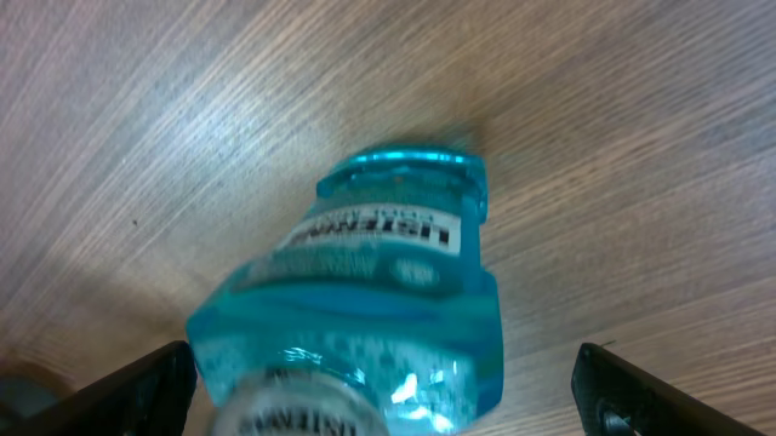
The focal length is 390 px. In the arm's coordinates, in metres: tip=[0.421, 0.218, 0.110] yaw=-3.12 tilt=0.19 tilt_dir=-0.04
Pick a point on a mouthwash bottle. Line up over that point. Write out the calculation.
Mouthwash bottle: at (313, 339)
Spot straight below the gripper: (430, 193)
Gap right in the picture ≈ -0.014 m
Gap up in the picture ≈ 0.011 m, ignoring height (the point only appears below the landing spot because of the viewpoint)
Picture right, in the arm's axes = (cos(yaw), sin(yaw)) = (cos(-3.12), sin(-3.12)) = (-1.000, -0.022)
Picture up, in the arm's axes = (-sin(yaw), cos(yaw)) = (0.022, -1.000)
Move = gap right * picture right + gap up * picture up = -0.014 * (-1.000, -0.022) + 0.011 * (0.022, -1.000) = (0.014, -0.011) m
New position = tip + move = (0.421, 0.218) + (0.014, -0.011) = (0.435, 0.207) m
Distance to move = sqrt(0.014^2 + (-0.011)^2) = 0.018 m
Lined up before the move (within 0.02 m)? 0.018 < 0.02, so yes
